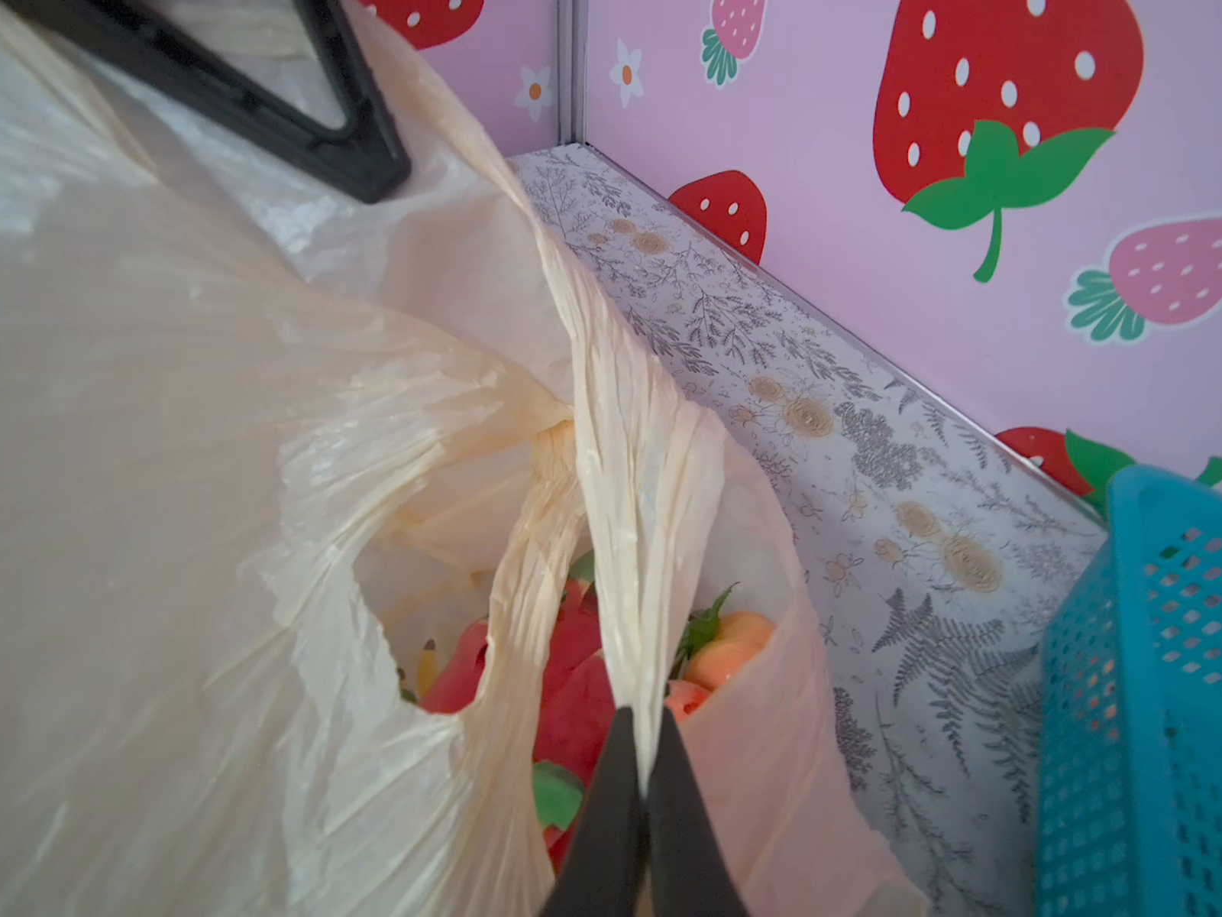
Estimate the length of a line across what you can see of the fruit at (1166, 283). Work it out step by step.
Real size: about 6.5 cm
Edge pixels: (1147, 226), (1181, 324)
Size in the image = sqrt((1181 - 1147)^2 + (324 - 226)^2) = 104 px
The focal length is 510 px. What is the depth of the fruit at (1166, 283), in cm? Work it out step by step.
Distance from the camera = focal length * real size / size in the image = 510 * 6.5 / 104 = 31.9 cm
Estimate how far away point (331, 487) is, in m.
0.142
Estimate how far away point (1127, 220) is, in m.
0.339
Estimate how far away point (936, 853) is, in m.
0.246
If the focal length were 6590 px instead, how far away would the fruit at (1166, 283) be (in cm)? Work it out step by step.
Distance from the camera = focal length * real size / size in the image = 6590 * 6.5 / 104 = 411.9 cm
